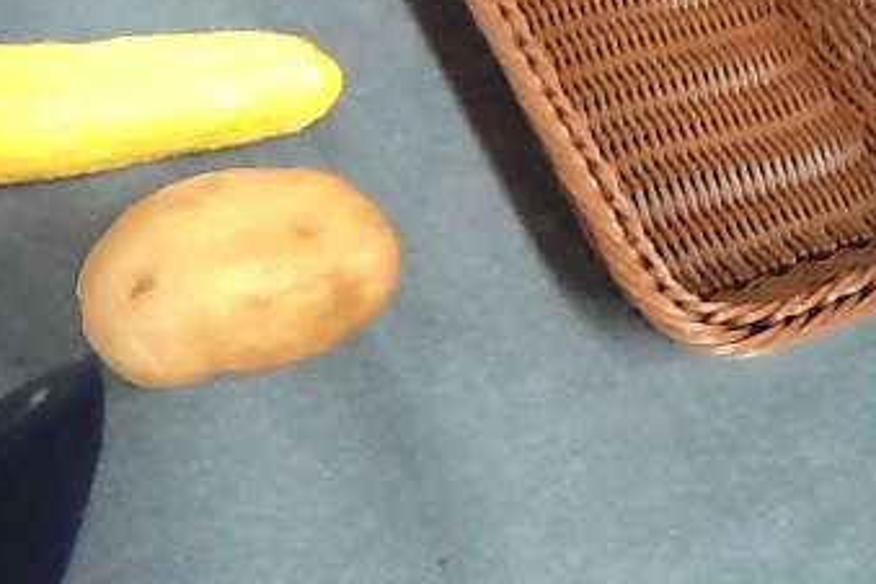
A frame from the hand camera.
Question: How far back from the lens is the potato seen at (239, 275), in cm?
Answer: 32.7

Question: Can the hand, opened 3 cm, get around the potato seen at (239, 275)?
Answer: No.

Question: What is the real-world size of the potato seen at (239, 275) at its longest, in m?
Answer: 0.093

